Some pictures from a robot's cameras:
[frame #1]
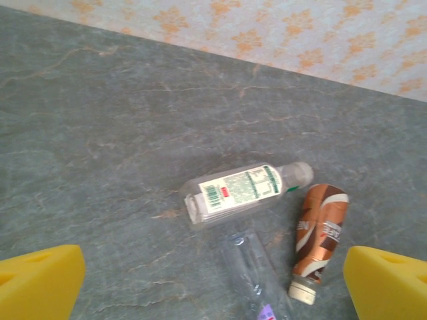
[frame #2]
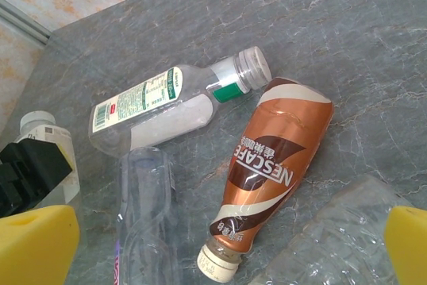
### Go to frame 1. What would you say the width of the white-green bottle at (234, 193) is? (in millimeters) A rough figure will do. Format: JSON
{"answer_mm": 52}

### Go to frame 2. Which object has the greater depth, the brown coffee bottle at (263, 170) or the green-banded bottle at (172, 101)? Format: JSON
{"answer": "green-banded bottle"}

